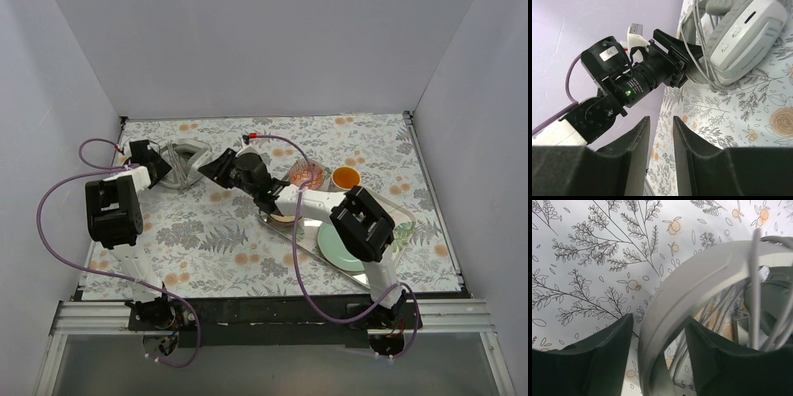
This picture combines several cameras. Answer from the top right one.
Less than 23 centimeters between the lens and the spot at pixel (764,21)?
Yes
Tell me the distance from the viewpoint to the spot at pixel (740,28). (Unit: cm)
About 18.7 centimeters
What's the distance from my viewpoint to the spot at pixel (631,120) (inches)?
About 22.1 inches
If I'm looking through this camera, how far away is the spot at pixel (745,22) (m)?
About 0.182 meters
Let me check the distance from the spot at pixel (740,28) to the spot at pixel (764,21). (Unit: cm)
About 2.5 centimeters
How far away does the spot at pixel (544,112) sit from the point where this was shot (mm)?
About 457 millimeters
